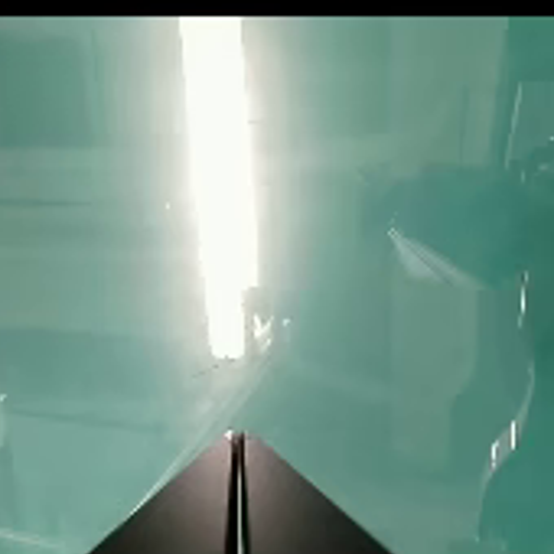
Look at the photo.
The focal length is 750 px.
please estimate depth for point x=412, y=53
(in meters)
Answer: Looks like 0.252 meters.
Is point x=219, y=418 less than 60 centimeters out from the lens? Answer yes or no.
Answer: Yes.
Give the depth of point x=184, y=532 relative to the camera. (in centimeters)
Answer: 11.4 centimeters from the camera.
